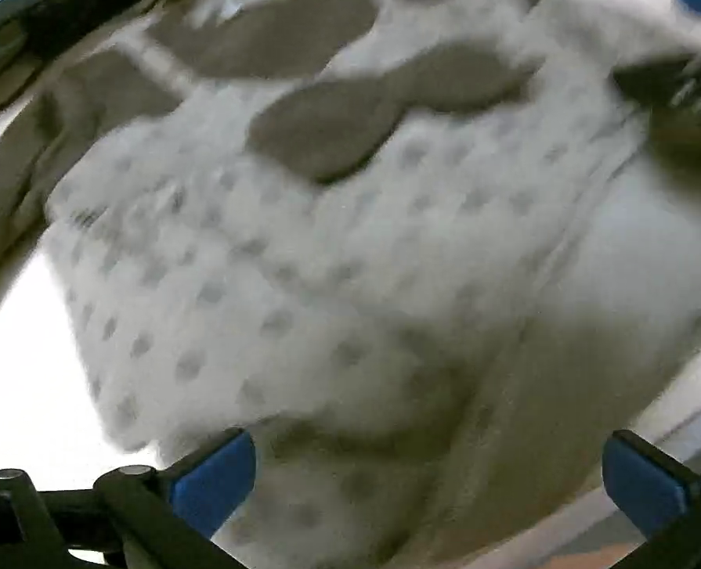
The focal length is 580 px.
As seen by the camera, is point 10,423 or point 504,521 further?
point 10,423

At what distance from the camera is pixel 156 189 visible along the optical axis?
0.827ft

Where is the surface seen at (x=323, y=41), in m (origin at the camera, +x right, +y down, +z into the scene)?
(-0.019, -0.141, 0.325)

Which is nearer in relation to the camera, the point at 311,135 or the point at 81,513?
the point at 81,513

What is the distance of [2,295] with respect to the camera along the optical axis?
0.874 feet

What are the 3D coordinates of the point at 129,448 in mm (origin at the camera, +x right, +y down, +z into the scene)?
(-81, 58, 198)

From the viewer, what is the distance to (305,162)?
10.17 inches

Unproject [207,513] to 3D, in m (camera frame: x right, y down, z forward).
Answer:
(-0.030, 0.046, 0.111)

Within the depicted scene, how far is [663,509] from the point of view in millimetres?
93

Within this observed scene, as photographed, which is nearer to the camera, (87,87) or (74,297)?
(74,297)

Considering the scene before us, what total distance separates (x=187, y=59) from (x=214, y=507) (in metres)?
0.30

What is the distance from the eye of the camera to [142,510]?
0.277 ft

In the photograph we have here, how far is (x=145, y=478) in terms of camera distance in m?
0.10

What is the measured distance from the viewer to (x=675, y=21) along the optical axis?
1.114ft

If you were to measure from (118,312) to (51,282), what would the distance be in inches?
3.14

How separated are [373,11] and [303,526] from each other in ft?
0.96

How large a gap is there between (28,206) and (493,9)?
0.28 metres

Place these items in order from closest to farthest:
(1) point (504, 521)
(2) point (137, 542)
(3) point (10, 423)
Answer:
(2) point (137, 542), (1) point (504, 521), (3) point (10, 423)

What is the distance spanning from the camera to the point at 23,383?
233 millimetres

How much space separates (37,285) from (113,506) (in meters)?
0.22

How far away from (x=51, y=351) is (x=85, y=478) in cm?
6.9

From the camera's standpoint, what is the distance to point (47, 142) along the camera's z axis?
0.27 metres

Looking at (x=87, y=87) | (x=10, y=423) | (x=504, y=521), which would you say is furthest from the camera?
(x=87, y=87)
